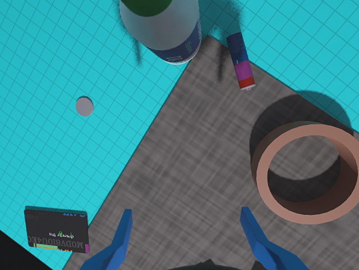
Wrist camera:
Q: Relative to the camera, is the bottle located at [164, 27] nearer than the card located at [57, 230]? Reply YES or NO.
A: YES
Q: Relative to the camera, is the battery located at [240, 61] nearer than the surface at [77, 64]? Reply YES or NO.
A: YES
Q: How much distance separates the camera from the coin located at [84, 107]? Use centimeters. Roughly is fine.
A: Somewhere near 23 centimeters.
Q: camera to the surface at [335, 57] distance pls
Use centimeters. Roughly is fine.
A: Roughly 19 centimeters.
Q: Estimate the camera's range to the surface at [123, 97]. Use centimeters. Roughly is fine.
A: The camera is 22 centimeters from the surface at [123, 97].
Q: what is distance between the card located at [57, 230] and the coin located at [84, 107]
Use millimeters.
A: That's roughly 164 millimeters.
